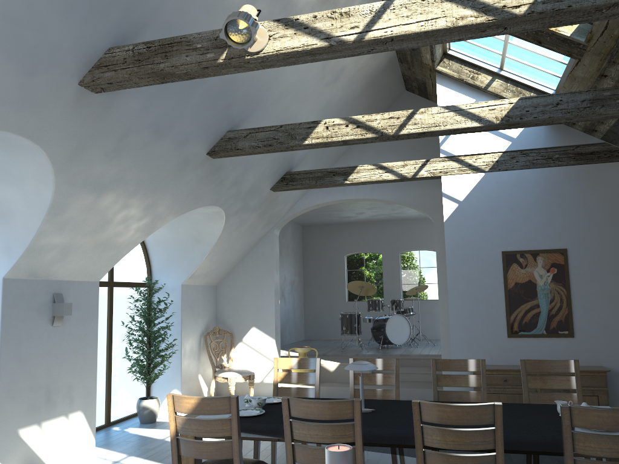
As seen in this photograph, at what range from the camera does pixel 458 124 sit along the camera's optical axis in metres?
4.97

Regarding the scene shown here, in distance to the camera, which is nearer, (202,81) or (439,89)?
(202,81)

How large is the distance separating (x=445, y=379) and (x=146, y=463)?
3.01 meters

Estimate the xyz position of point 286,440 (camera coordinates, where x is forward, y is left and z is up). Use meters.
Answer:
(3.10, 0.13, -1.21)

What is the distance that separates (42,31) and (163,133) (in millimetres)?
1657

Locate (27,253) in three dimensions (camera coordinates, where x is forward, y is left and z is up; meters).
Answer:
(4.76, 2.50, -0.19)

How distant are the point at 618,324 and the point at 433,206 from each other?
2.96 metres

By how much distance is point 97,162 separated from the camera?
4.51 m

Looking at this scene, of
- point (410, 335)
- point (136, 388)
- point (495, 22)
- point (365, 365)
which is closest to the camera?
point (495, 22)

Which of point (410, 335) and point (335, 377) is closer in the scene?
point (335, 377)

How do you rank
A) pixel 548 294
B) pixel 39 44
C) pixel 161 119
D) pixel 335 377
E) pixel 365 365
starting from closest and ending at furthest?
pixel 39 44, pixel 365 365, pixel 161 119, pixel 548 294, pixel 335 377

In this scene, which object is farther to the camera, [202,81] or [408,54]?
[408,54]

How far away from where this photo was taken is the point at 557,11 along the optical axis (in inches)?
116

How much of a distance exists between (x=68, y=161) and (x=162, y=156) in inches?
39.7

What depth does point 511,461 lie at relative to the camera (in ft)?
10.2

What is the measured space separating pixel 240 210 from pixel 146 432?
304cm

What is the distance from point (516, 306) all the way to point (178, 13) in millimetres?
4975

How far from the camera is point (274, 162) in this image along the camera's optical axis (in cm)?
698

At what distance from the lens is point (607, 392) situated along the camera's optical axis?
5834 millimetres

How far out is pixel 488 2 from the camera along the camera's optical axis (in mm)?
3038

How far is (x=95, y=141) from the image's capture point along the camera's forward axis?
14.1 ft

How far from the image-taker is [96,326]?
5953 mm

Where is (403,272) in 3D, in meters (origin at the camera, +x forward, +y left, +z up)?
(13.35, -2.34, -1.02)
